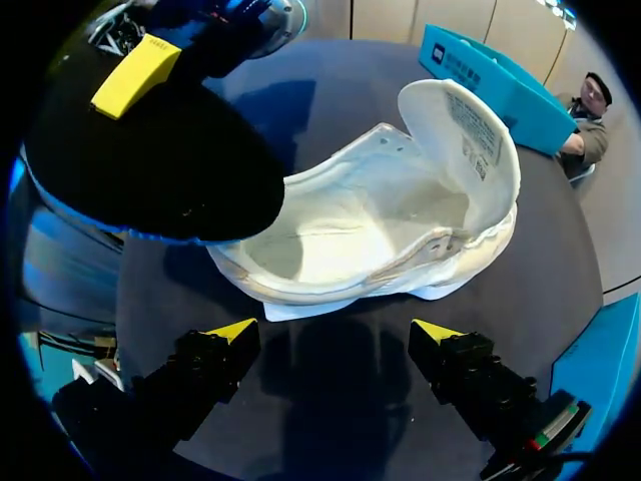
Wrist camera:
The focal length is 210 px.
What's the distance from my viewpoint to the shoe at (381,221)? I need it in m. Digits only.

0.174

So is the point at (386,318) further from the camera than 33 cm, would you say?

No

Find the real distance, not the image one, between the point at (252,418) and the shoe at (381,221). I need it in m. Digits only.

0.228

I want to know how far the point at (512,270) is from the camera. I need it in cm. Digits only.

19.4

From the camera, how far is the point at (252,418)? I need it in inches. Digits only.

5.7

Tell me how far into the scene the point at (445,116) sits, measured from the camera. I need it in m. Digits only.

0.076

